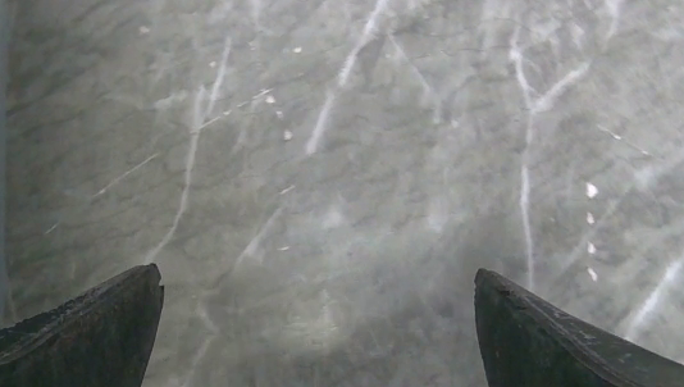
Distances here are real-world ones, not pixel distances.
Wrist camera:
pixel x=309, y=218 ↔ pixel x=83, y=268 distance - 3.4 inches
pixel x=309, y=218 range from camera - 7.9 inches
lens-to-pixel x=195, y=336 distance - 7.6 inches
